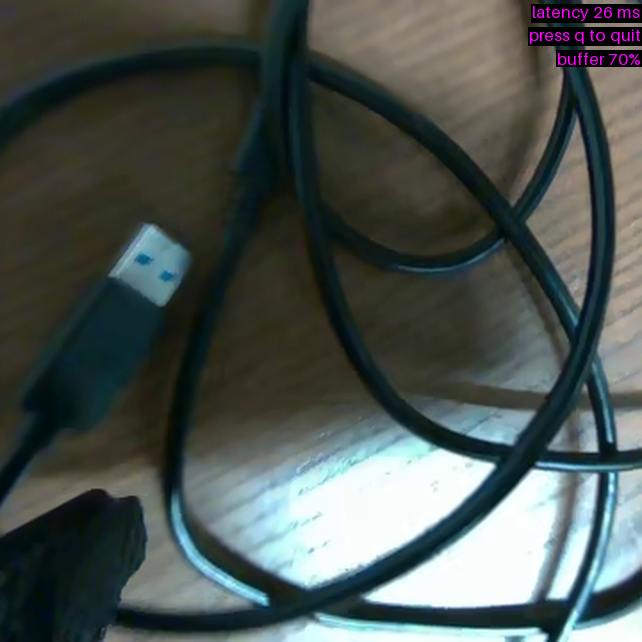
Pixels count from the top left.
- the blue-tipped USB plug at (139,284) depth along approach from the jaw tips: 0.032 m.
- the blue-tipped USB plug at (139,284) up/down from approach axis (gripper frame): Up by 0.030 m.
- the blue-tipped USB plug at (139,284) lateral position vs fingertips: Left by 0.051 m.
